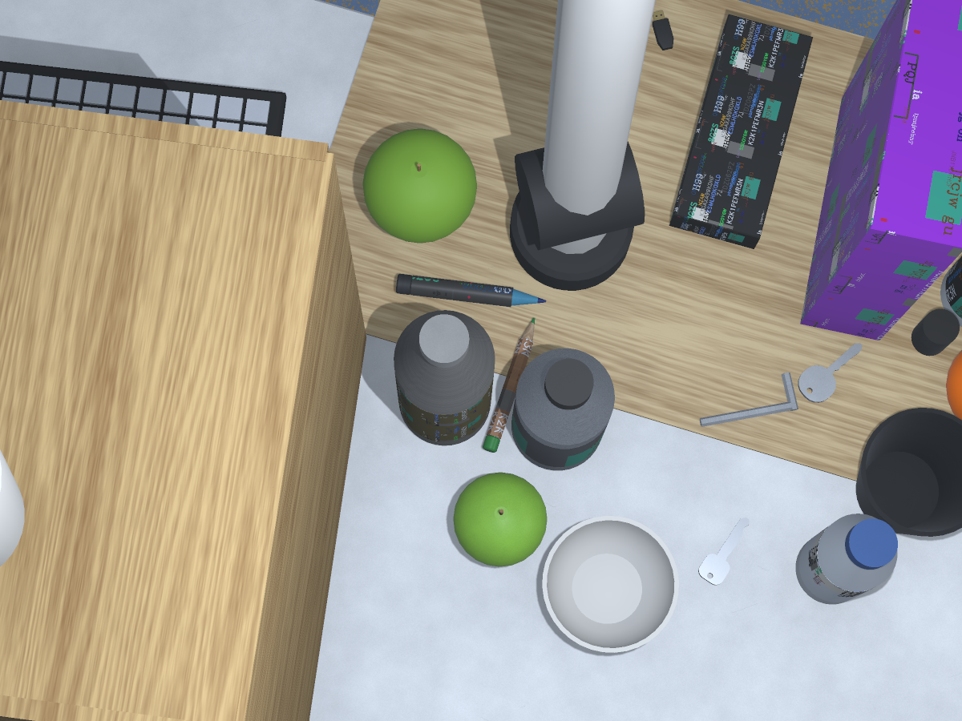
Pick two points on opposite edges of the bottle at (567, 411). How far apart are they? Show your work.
True span ~ 6.1 cm
Edge pixels: (516, 394), (607, 424)
Span in pixels = sqrt((607 - 516)**2 + (424 - 394)**2) = 96 px
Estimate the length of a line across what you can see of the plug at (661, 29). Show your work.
True span ~ 3.0 cm
Edge pixels: (657, 11), (667, 49)
Span in pixels = sqrt((667 - 657)**2 + (49 - 11)**2) = 39 px
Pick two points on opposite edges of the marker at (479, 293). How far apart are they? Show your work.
True span ~ 10.3 cm
Edge pixels: (397, 283), (545, 301)
Span in pixels = sqrt((545 - 397)**2 + (301 - 283)**2) = 149 px
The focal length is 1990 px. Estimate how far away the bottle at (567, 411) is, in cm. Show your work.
Depth = focal length * true span / span in pixels = 1990 * 6.1 / 96 = 126.4 cm
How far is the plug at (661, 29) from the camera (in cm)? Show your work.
Depth = focal length * true span / span in pixels = 1990 * 3.0 / 39 = 153.1 cm
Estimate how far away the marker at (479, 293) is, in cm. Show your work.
Depth = focal length * true span / span in pixels = 1990 * 10.3 / 149 = 137.6 cm
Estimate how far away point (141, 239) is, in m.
0.976
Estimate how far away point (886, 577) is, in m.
1.250
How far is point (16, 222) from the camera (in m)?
0.977
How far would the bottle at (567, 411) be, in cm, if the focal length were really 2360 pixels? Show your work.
Depth = focal length * true span / span in pixels = 2360 * 6.1 / 96 = 150.0 cm
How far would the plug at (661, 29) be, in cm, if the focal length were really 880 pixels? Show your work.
Depth = focal length * true span / span in pixels = 880 * 3.0 / 39 = 67.7 cm
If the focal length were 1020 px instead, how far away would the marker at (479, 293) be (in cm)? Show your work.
Depth = focal length * true span / span in pixels = 1020 * 10.3 / 149 = 70.5 cm
